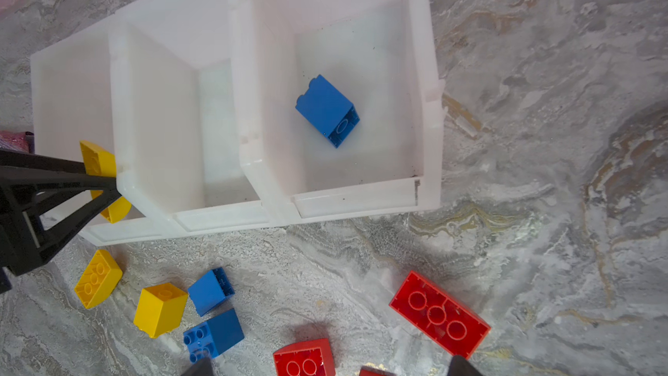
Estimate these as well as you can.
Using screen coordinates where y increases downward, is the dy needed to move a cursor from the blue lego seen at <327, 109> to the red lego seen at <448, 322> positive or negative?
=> Positive.
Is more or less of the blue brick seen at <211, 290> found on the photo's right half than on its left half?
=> Less.
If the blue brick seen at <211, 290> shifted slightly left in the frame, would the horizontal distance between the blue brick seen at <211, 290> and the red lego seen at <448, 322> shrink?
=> No.
